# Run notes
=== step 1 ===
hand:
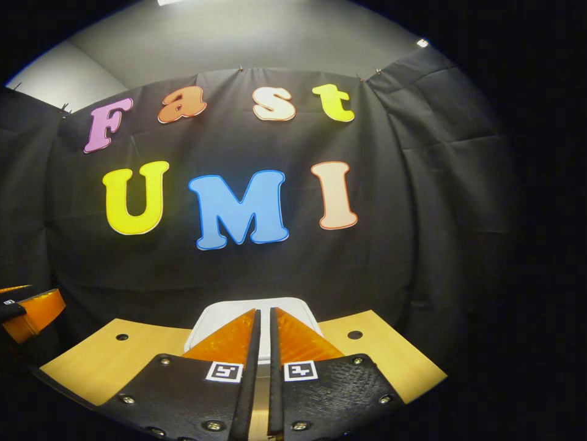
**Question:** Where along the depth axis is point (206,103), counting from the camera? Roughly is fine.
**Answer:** 0.63m

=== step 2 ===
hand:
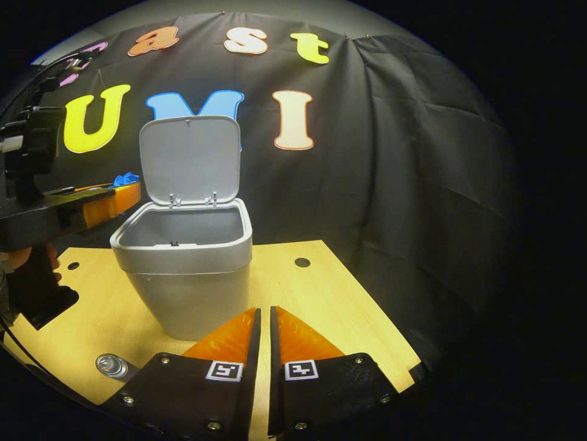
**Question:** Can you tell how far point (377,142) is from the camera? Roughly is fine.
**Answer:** 0.80m

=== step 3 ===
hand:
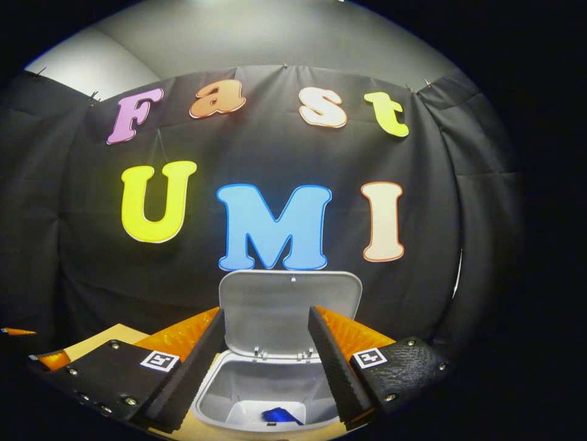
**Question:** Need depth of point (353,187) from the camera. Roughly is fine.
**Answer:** 0.59m

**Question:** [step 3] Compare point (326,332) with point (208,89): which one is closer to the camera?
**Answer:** point (326,332)

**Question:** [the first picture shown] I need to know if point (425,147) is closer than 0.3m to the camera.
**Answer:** no

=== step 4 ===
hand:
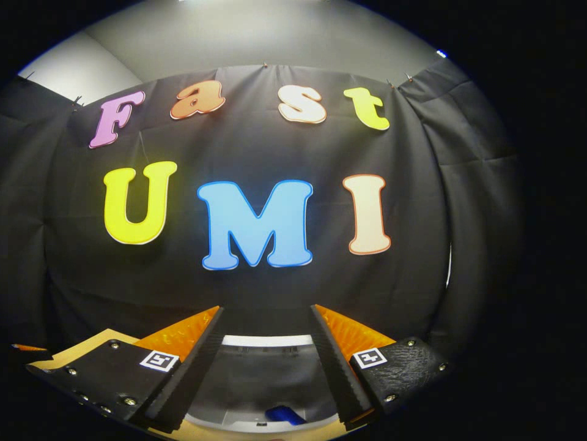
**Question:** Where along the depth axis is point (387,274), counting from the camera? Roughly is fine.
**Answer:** 0.59m

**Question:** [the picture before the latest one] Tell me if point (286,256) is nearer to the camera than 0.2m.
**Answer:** no

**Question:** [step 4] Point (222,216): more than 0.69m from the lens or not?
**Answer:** no

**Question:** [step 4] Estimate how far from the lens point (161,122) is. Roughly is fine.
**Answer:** 0.49m

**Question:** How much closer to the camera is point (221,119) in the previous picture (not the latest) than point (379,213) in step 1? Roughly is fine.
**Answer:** 0.21m

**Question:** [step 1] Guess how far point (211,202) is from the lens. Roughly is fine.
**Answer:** 0.62m

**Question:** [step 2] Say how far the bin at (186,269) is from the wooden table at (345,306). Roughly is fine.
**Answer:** 0.44m

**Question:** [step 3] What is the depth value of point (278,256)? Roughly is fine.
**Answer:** 0.54m

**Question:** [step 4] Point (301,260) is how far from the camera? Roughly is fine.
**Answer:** 0.55m

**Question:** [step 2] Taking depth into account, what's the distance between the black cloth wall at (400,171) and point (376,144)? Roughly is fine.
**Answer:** 0.19m

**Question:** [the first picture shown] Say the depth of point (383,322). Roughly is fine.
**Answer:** 0.62m

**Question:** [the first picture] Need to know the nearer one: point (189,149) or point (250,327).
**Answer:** point (250,327)

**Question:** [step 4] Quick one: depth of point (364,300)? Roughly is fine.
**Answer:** 0.57m

